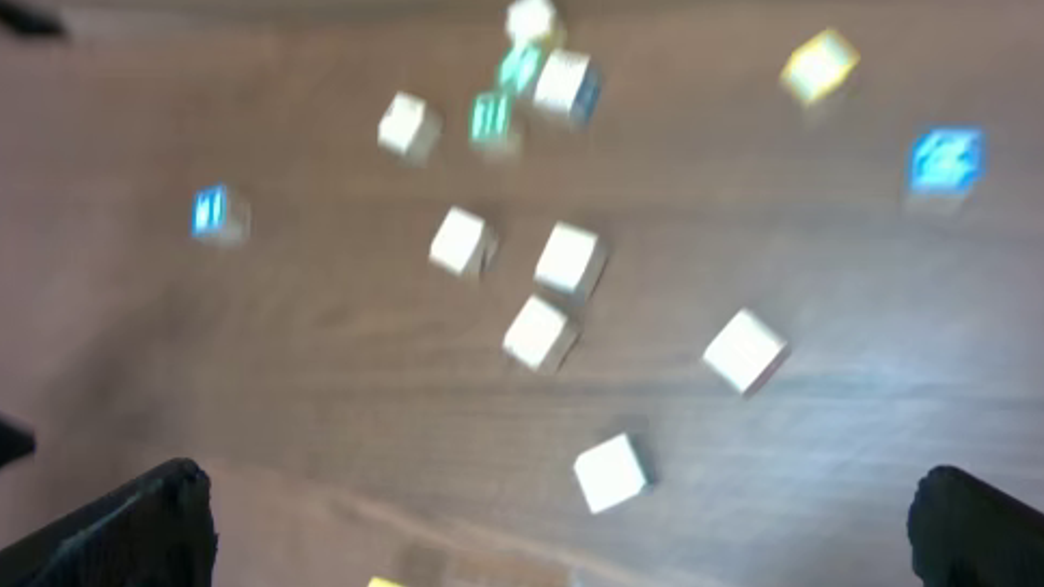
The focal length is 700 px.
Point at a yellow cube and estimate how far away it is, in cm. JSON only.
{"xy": [822, 63], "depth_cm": 41.7}
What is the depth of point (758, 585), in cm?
36.6
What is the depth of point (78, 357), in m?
0.591
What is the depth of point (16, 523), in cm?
55.1
